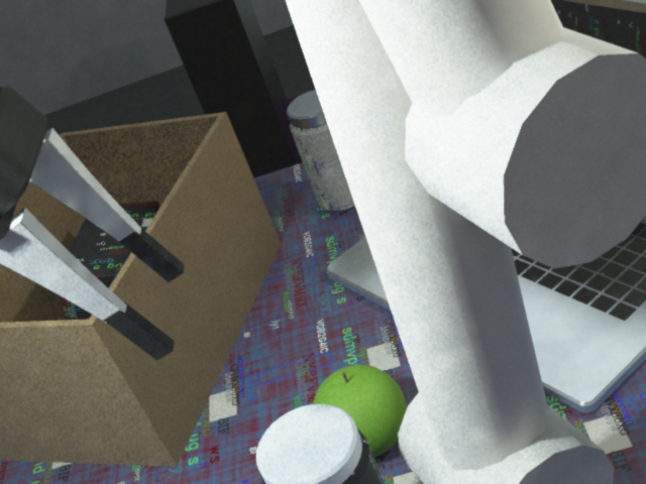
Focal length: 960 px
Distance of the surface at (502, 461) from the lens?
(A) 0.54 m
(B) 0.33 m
(A) 0.54 m
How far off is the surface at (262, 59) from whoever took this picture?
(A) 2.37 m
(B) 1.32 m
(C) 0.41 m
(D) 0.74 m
(A) 2.37 m
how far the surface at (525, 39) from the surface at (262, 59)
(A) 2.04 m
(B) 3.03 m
(A) 2.04 m
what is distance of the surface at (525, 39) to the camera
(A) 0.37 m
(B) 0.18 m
(A) 0.37 m
